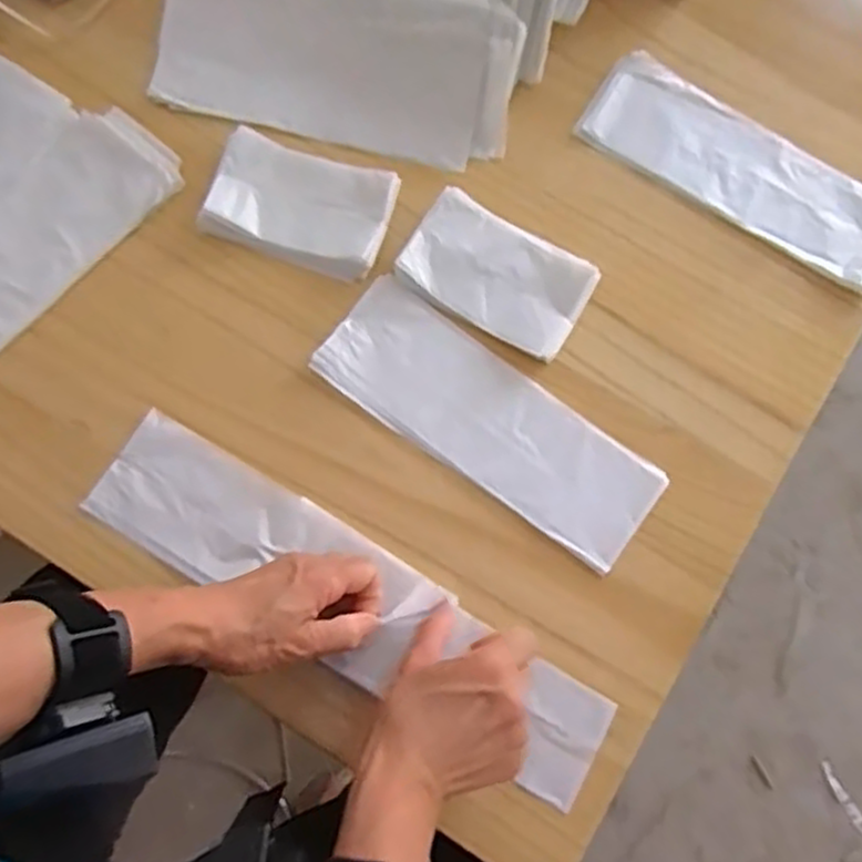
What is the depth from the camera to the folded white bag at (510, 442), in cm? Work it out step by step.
Opposite edges: (343, 318), (636, 530)
Actual size parallel to the image plane: about 25.5 cm
Apparent size = sqrt((636 - 343)^2 + (530 - 318)^2) = 362 px
Focal length: about 820 px
Distance = focal length * actual size / apparent size = 820 * 25.5 / 362 = 57.8 cm
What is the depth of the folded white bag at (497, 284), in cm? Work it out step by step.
Opposite edges: (415, 229), (577, 320)
Actual size parallel to the image plane: about 13.5 cm
Apparent size = sqrt((577 - 415)^2 + (320 - 229)^2) = 186 px
Distance = focal length * actual size / apparent size = 820 * 13.5 / 186 = 59.5 cm
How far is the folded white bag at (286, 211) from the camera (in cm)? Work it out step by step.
Opposite edges: (214, 176), (386, 233)
Actual size parallel to the image plane: about 13.3 cm
Apparent size = sqrt((386 - 214)^2 + (233 - 176)^2) = 181 px
Distance = focal length * actual size / apparent size = 820 * 13.3 / 181 = 60.3 cm
